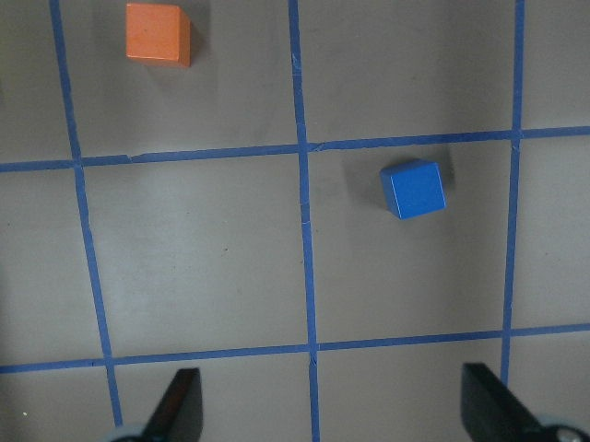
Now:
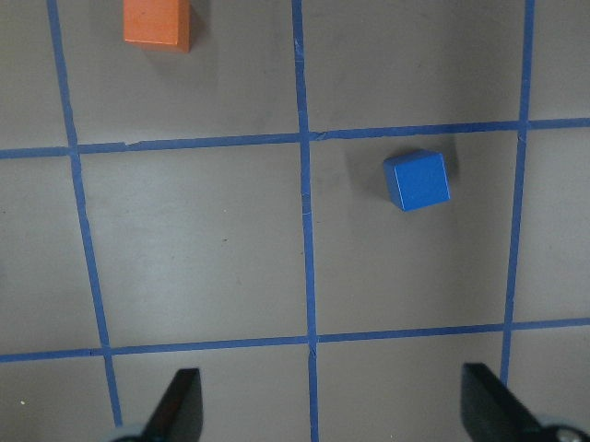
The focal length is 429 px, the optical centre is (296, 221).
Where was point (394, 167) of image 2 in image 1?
[390, 176]
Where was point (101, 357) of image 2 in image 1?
[103, 367]
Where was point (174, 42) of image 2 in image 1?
[175, 58]
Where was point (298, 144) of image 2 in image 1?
[296, 155]
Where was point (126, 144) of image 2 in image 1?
[129, 156]
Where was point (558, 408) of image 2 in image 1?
[558, 415]
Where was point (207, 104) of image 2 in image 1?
[208, 117]
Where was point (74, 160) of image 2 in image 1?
[77, 173]
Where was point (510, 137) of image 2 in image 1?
[503, 146]
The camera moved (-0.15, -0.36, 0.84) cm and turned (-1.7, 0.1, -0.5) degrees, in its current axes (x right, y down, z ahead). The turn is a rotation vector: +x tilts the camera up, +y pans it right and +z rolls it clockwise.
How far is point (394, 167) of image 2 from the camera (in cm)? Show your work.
In image 1: (390, 176)
Lens distortion: small
Without the rotation = (390, 176) rotated by (1.7, -0.1, 0.5) degrees = (390, 164)
Parallax in x = 390 - 394 = -4 px, too small to triangulate
Depth: about 42.1 cm
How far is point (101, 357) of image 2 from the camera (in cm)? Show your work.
In image 1: (103, 367)
Lens distortion: small
Without the rotation = (103, 367) rotated by (1.7, -0.1, 0.5) degrees = (103, 351)
Parallax in y = 351 - 357 = -6 px, too small to triangulate
Depth: about 51.2 cm
